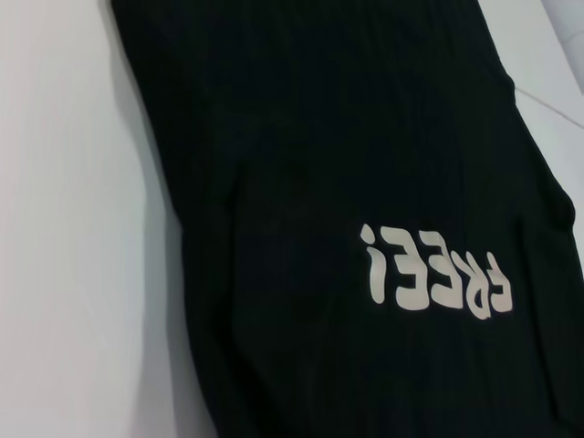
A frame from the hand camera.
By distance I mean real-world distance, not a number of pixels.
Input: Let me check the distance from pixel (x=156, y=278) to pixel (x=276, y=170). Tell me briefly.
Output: Roughly 9 cm.
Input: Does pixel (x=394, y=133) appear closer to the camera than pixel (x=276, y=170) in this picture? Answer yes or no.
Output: No
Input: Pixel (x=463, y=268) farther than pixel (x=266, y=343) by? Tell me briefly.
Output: About 16 cm.
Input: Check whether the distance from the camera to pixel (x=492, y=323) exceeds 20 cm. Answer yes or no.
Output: Yes
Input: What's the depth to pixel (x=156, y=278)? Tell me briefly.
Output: Somewhere near 22 cm.
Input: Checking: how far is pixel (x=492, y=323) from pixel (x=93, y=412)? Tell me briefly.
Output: Close to 28 cm.
